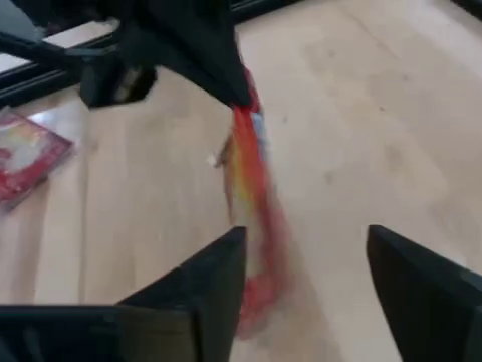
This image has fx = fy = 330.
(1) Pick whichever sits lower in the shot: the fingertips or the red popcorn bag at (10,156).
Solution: In the shot, the fingertips appear lower than the red popcorn bag at (10,156).
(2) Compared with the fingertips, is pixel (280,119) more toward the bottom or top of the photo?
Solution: Pixel (280,119) is nearer the top of the photo than the fingertips.
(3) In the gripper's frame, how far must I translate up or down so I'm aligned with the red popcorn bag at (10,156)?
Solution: It's 2.0 inches down.
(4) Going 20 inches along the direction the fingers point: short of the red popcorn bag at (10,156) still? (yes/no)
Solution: No
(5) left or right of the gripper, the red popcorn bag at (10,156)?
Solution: Going by the photo, left.
